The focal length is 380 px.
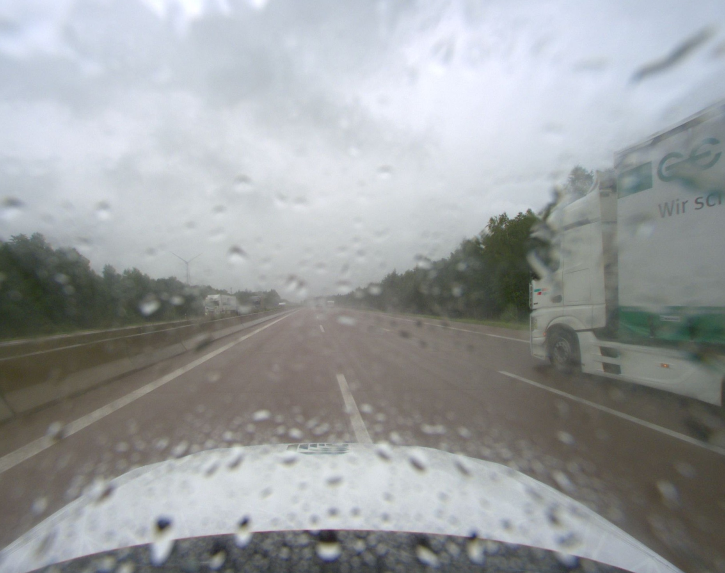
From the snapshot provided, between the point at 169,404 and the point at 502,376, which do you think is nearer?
the point at 169,404

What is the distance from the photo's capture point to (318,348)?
12.1m

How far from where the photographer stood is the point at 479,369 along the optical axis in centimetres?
882

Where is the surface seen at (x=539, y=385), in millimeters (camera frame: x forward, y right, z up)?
(7092, 3023, -1739)

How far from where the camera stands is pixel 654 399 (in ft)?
20.3

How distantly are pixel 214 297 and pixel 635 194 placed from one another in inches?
2592

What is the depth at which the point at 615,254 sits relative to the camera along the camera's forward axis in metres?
7.13

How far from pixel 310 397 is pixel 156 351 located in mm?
5818

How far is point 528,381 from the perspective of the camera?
7.38 metres

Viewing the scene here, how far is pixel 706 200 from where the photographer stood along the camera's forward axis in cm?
566

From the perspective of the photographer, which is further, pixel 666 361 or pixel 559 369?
pixel 559 369

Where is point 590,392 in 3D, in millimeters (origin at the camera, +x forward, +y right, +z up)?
(6688, 3639, -1722)

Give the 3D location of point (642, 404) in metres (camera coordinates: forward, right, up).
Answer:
(5.92, 3.90, -1.67)

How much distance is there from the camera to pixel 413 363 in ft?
32.0

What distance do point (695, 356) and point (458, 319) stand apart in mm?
26253

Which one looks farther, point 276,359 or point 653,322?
point 276,359

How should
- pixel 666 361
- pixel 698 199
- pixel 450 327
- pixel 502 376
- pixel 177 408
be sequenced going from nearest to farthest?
pixel 177 408 → pixel 698 199 → pixel 666 361 → pixel 502 376 → pixel 450 327

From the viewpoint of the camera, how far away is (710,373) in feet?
18.4

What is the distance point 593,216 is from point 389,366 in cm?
499

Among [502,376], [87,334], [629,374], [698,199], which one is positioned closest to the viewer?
[698,199]

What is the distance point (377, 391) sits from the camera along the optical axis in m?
6.50

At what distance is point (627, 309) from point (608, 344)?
65 centimetres

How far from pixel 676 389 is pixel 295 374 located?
6.14 m
